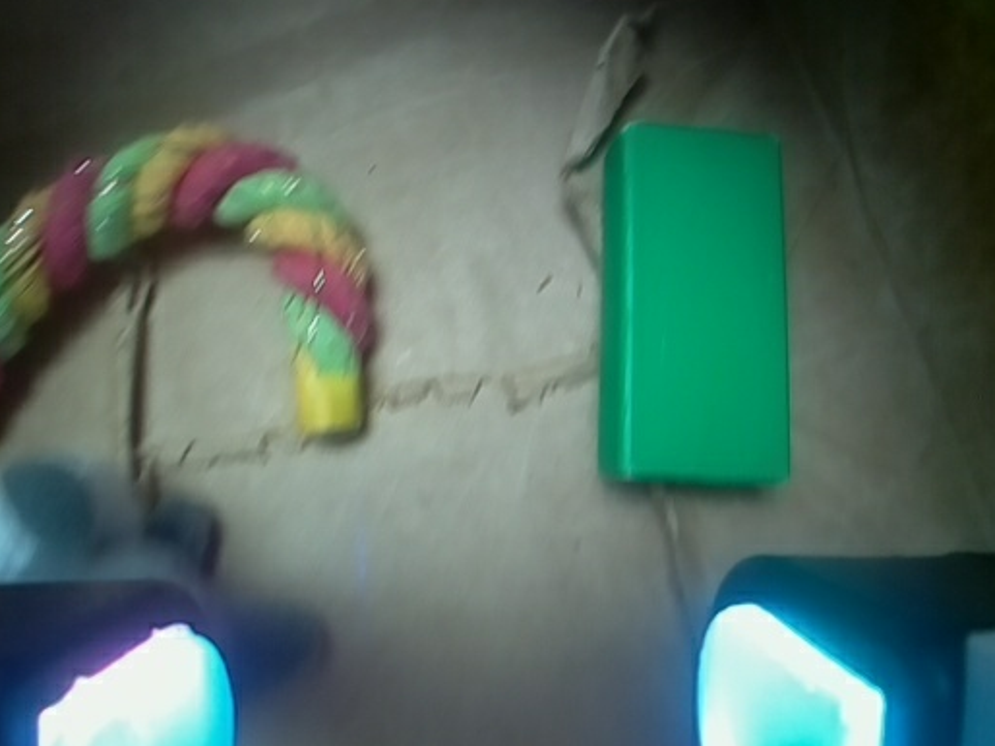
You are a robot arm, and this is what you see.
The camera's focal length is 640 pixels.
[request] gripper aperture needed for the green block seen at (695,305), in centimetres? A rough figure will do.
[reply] 3 cm
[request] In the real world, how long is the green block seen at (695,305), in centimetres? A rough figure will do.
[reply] 6 cm
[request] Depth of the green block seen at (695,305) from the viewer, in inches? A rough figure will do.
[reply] 4 in
